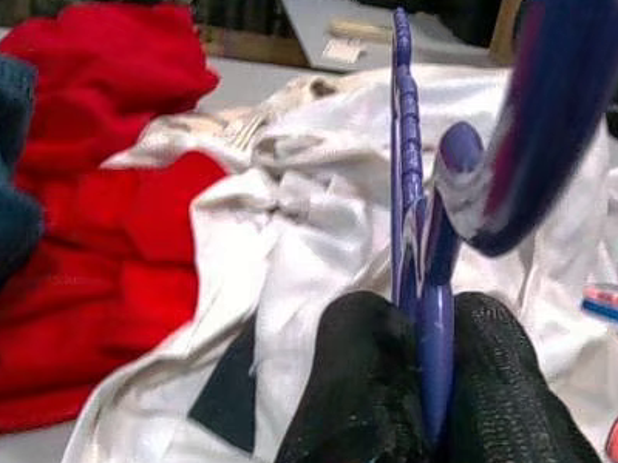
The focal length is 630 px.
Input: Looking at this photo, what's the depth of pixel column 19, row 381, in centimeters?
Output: roughly 25.6cm
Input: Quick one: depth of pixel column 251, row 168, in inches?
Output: roughly 13.5in
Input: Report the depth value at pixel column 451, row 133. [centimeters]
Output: roughly 7.1cm
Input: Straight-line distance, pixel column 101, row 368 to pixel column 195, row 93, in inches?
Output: roughly 12.6in
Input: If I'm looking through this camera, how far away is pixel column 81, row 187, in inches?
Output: roughly 13.6in
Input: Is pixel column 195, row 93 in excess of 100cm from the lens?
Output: no
